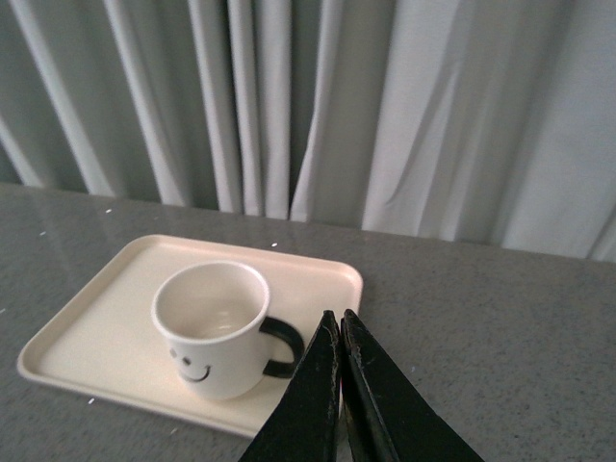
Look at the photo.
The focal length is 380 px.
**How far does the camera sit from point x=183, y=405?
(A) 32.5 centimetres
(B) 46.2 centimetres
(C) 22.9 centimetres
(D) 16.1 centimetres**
A

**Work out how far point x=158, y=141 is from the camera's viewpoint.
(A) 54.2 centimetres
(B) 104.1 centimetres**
A

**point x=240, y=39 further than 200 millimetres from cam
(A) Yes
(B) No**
A

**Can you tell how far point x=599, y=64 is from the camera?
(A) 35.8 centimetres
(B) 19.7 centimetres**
A

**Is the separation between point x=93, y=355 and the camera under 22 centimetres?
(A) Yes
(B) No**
B

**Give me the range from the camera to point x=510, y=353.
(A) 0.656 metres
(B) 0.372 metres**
B

